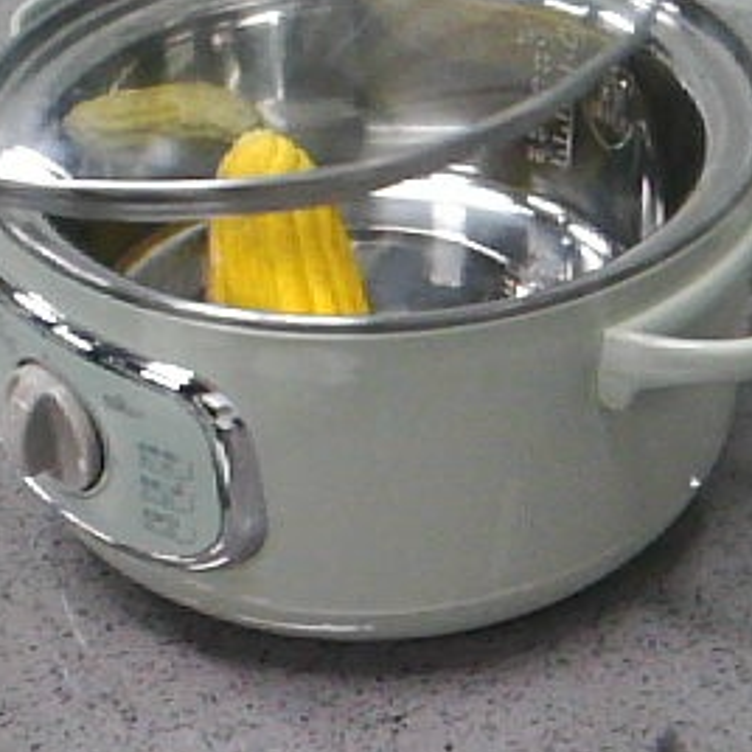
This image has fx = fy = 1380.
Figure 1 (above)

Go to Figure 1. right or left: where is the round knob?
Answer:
left
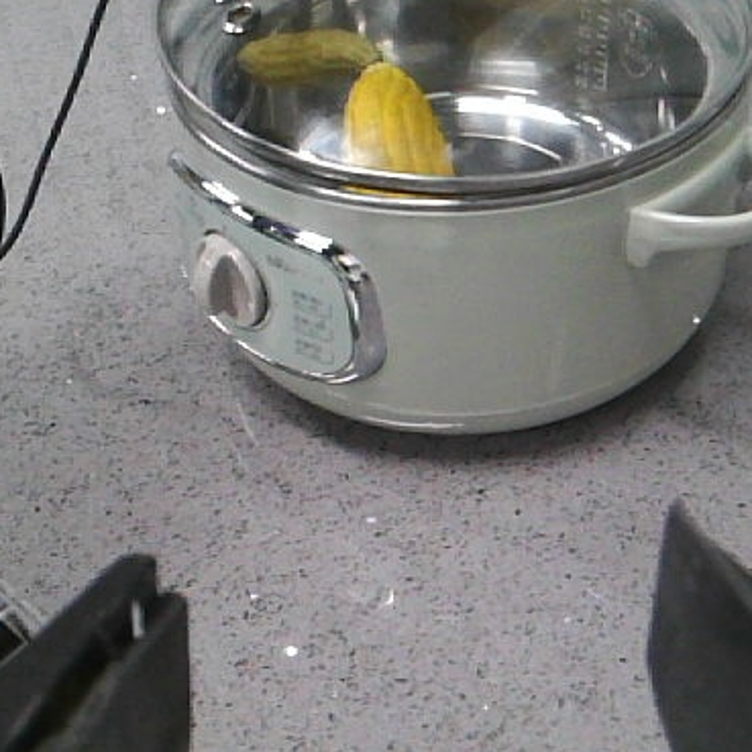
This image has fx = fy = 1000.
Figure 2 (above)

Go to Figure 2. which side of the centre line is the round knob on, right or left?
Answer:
left
